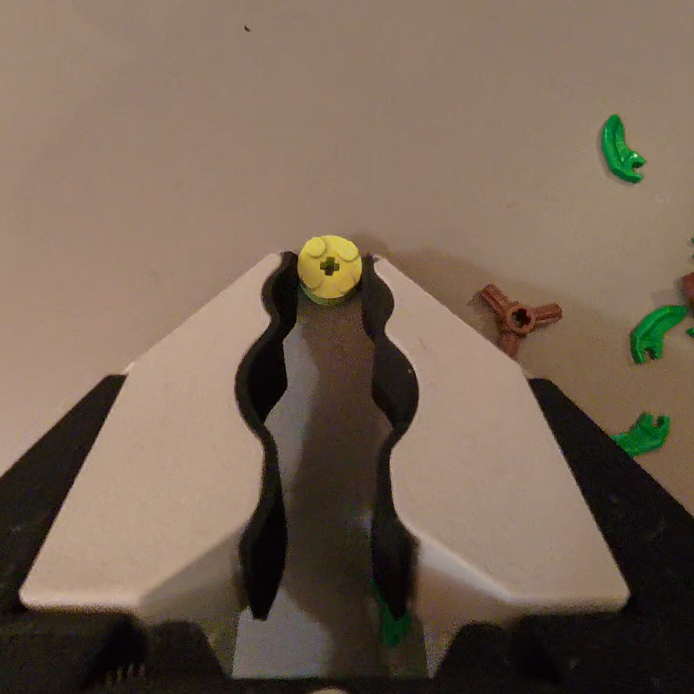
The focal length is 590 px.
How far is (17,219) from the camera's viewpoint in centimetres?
15.1

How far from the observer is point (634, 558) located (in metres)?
0.070

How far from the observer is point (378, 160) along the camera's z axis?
0.158 m

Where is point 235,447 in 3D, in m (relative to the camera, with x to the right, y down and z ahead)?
(-0.016, 0.014, 0.083)

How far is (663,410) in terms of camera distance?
0.156 metres

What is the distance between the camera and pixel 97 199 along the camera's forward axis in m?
0.153

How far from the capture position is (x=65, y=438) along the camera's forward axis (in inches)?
3.29

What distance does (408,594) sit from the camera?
0.079 m

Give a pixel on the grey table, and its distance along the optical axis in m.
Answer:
(168, 4), 0.159 m

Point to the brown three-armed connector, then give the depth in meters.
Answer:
[518,317], 0.153 meters

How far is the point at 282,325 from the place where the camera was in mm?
109

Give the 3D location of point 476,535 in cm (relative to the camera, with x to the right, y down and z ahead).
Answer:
(1.5, 2.2, 7.2)
